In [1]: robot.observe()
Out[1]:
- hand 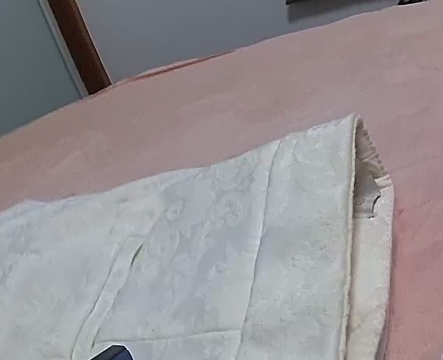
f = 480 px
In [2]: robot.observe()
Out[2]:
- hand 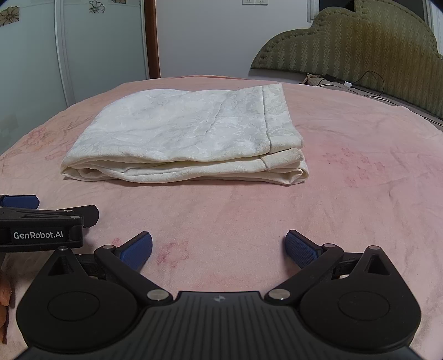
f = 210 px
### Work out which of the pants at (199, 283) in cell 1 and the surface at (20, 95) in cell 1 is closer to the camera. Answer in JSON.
{"value": "pants at (199, 283) in cell 1"}

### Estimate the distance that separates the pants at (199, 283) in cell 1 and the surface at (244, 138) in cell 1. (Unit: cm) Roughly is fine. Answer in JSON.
{"value_cm": 21}

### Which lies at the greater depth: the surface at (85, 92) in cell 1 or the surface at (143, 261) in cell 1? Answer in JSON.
{"value": "surface at (85, 92) in cell 1"}

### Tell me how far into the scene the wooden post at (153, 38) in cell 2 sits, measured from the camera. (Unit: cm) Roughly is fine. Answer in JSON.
{"value_cm": 118}

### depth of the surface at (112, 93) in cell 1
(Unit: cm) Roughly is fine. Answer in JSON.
{"value_cm": 74}

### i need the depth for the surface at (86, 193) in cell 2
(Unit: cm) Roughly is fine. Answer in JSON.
{"value_cm": 18}

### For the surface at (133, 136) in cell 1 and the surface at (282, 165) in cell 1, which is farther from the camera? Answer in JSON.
{"value": "surface at (133, 136) in cell 1"}

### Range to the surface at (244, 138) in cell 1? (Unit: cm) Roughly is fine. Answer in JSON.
{"value_cm": 36}

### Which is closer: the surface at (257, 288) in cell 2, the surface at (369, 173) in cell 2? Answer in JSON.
{"value": "surface at (257, 288) in cell 2"}

